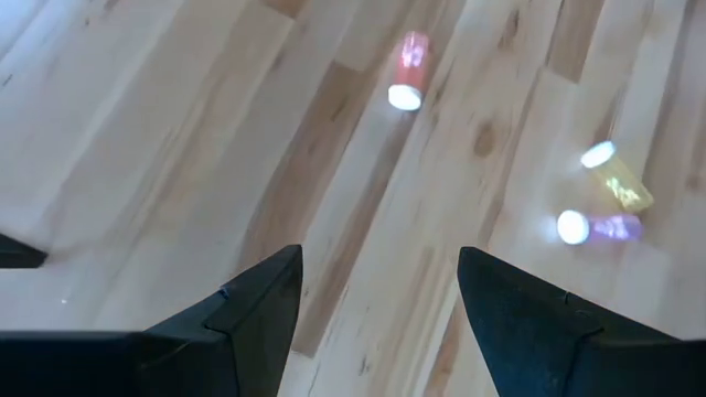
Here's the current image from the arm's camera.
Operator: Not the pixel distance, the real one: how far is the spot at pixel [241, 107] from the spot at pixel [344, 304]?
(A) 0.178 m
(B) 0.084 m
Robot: A
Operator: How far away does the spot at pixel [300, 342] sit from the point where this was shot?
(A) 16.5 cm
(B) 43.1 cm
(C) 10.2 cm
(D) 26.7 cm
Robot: D
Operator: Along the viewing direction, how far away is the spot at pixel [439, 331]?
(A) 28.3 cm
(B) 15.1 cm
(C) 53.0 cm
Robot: A
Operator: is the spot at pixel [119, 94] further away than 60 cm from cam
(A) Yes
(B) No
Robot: B
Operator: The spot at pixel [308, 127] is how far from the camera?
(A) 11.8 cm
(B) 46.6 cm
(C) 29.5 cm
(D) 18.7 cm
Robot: C
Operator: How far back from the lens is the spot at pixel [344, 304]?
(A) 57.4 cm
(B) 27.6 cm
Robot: B
